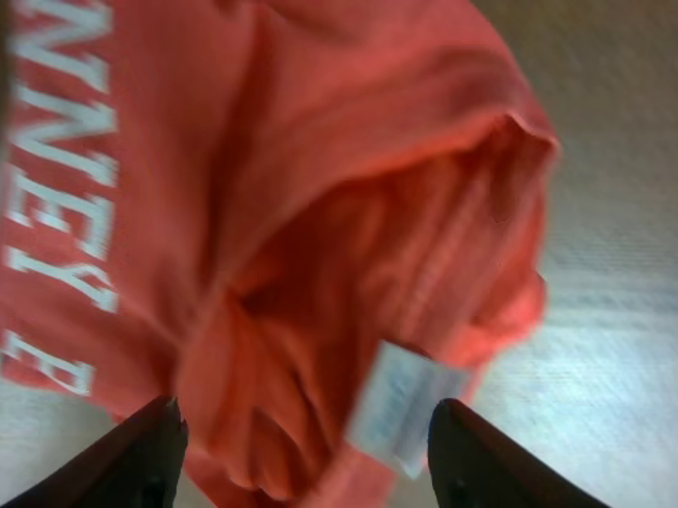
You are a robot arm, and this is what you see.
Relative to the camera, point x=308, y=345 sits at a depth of 6.6 inches.
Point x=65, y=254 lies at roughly 6.3 inches from the camera.
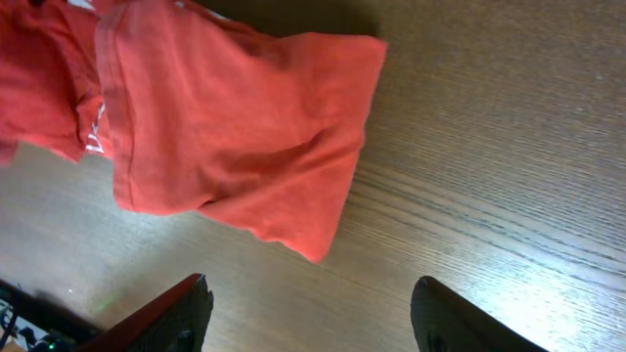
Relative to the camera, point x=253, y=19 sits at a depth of 9.0 inches.
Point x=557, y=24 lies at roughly 6.8 inches from the camera.
